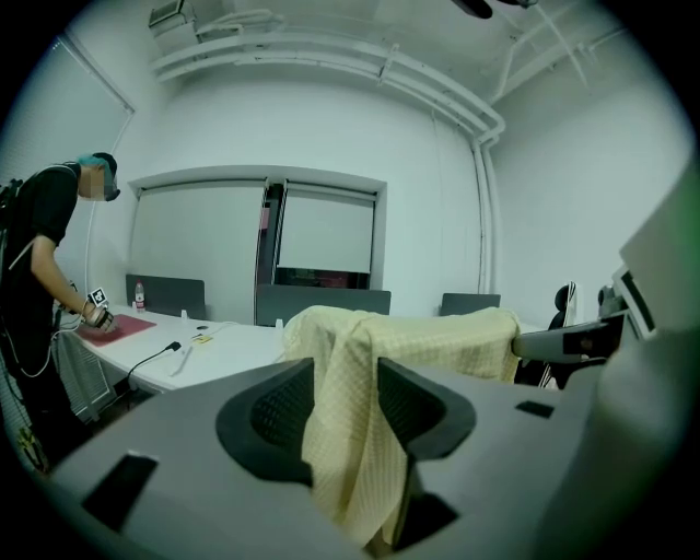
is the camera less than 0.3 metres away from the garment at (438,340)
(Y/N)
Answer 'absent' if you can't see it. -> Y.
What depth does the camera see the surface at (399,148) at? Tell me briefly. -> The depth is 1.089 metres.
How far does the camera sit from the surface at (486,267)? Tell me briefly. -> Its depth is about 1.280 metres.
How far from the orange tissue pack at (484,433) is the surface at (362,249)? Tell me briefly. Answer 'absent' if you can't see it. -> absent
